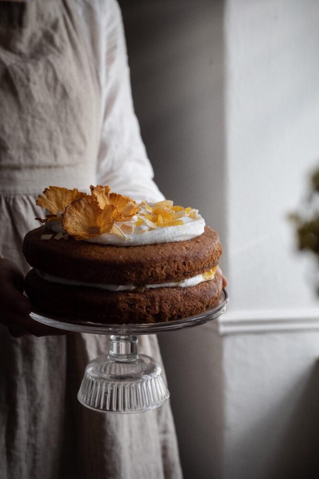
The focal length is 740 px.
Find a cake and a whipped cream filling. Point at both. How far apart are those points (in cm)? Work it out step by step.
Cake: at (120, 259), depth ≈ 74.0 cm
Whipped cream filling: at (127, 287), depth ≈ 75.2 cm
Difference across the image ≈ 3.0 cm
Depth difference = 75.2 − 74.0 = 1.2 cm
Distance = √(difference across the image² + depth difference²) = √(3.0² + 1.2²) = 3.2 cm
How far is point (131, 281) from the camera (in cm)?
74.8
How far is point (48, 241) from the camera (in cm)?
78.3
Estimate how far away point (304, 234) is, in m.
0.503
